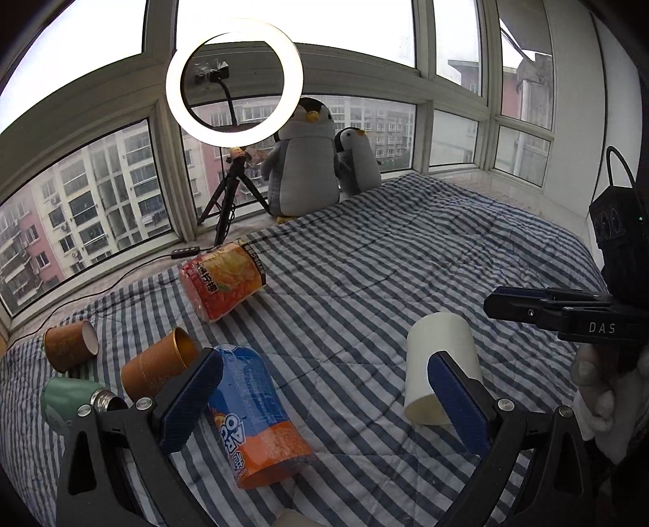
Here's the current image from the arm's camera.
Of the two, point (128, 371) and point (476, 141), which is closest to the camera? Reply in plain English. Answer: Point (128, 371) is closer to the camera.
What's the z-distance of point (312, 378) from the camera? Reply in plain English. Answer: It's about 24.6 centimetres away.
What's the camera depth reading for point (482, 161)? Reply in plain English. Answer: 121.1 centimetres from the camera.
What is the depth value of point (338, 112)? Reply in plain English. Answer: 62.6 centimetres, roughly.
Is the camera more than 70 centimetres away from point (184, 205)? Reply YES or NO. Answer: NO
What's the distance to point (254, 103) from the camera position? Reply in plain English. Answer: Its depth is about 43.6 centimetres.
